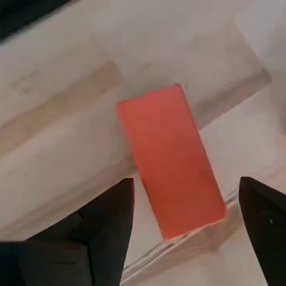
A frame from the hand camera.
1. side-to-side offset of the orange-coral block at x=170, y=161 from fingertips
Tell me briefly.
Estimate: 0.008 metres left.
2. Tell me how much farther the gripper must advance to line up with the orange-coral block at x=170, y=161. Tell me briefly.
The orange-coral block at x=170, y=161 is 0.007 metres ahead.
